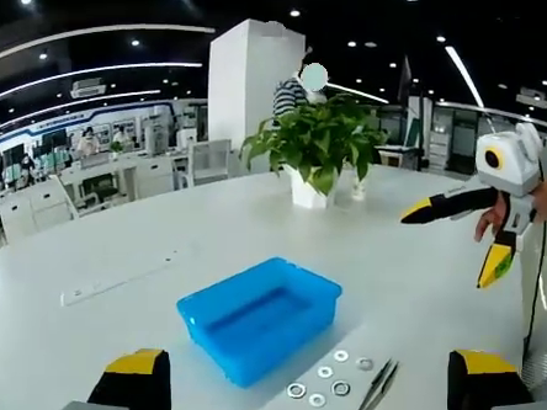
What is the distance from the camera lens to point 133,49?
137.61 inches

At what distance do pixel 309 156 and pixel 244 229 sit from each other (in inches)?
9.90

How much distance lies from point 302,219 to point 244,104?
9.167 ft

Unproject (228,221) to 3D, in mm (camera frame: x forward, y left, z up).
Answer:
(689, 120, -41)

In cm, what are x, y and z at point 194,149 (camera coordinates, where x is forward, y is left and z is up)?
(245.9, 78.7, 55.5)

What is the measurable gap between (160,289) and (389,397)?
36.2 cm

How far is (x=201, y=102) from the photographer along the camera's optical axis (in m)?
5.984

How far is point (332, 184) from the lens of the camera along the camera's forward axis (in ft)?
2.176

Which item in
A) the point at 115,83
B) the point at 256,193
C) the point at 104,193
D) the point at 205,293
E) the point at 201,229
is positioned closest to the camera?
the point at 205,293

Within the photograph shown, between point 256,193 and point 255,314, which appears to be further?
point 256,193

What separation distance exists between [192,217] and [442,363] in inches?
27.02

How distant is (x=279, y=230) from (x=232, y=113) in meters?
3.049

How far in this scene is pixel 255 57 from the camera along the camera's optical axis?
3.018 meters

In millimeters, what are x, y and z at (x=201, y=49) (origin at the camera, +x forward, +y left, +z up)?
(4011, 1378, 2826)

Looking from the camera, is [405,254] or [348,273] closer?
[348,273]

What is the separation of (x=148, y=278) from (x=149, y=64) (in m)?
5.319

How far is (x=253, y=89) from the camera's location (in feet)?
10.255

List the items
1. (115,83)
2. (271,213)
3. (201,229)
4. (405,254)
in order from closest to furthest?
(405,254) < (201,229) < (271,213) < (115,83)

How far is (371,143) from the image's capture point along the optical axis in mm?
649

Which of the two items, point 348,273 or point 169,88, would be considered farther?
point 169,88

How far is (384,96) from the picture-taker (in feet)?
16.589

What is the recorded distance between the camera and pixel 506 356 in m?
0.183

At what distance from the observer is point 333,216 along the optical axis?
2.320ft
